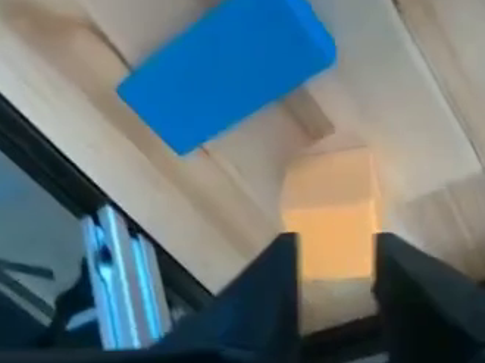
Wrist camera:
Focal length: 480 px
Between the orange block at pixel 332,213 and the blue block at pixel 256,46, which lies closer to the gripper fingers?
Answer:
the orange block
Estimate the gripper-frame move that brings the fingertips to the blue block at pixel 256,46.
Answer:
left by 0.9 inches, up by 1.6 inches, forward by 1.5 inches
